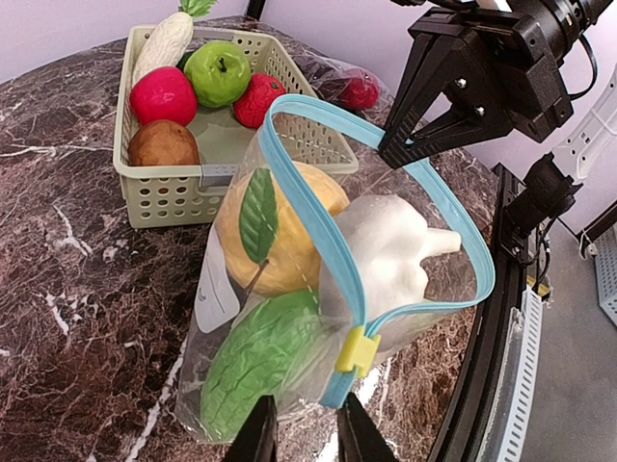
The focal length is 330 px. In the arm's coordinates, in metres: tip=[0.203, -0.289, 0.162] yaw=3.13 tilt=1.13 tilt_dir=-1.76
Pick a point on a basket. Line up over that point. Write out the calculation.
Basket: at (164, 196)
Going straight down, the gripper lands at: (308, 407)
Offset right in the picture ≈ -0.082 m
Offset up in the picture ≈ 0.161 m
Picture right, in the arm's axes = (cos(yaw), sin(yaw)) = (cos(3.13), sin(3.13)) = (-1.000, 0.012)
Picture up, in the arm's axes = (-sin(yaw), cos(yaw)) = (-0.012, -1.000)
Move = offset right · picture right + offset up · picture up = -0.082 · (-1.000, 0.012) + 0.161 · (-0.012, -1.000) = (0.080, -0.162) m
Goal = tip + move = (0.203, -0.289) + (0.080, -0.162) = (0.283, -0.451) m
Length of the move = √(0.080² + (-0.162)²) = 0.181 m
Lined up to begin with (within 0.02 m)? 0.181 ≥ 0.02, so no
